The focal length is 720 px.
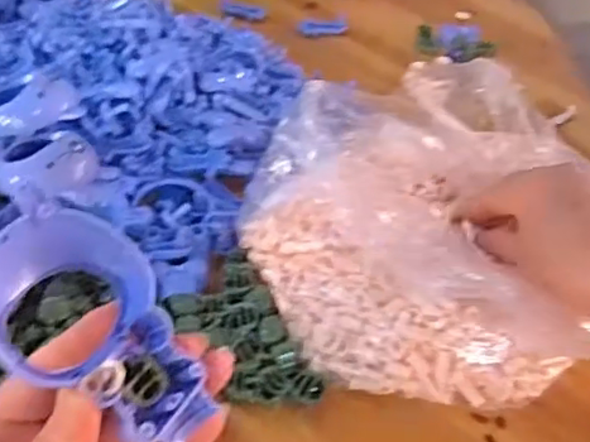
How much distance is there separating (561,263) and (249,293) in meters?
0.167

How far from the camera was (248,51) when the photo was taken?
0.522m

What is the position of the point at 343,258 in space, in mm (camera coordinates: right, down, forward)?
(26, 21, 396)

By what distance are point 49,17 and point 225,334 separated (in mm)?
321

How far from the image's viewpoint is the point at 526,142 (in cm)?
44.0

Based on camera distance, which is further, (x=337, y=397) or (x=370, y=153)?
(x=370, y=153)

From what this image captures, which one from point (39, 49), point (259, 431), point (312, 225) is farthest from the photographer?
point (39, 49)

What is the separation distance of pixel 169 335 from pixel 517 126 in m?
0.278

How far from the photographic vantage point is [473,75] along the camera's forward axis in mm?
452

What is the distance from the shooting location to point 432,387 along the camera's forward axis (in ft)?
1.213

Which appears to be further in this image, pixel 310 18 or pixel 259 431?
pixel 310 18

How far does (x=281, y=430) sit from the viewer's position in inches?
14.00

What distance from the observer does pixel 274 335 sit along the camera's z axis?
39.1 centimetres

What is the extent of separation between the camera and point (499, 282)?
0.376 m

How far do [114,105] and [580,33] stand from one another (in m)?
0.681

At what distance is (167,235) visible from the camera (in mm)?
415

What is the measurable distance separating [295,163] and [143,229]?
0.316 feet

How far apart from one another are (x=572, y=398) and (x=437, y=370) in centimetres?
8.1

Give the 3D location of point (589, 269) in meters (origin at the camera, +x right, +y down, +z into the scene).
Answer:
(0.146, 0.024, 0.361)

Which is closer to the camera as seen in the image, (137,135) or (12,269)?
(12,269)

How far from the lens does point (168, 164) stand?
0.470 m

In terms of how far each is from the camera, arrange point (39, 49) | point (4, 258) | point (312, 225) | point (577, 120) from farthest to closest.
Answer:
point (577, 120), point (39, 49), point (312, 225), point (4, 258)

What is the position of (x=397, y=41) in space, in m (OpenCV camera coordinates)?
(0.088, -0.155, 0.619)
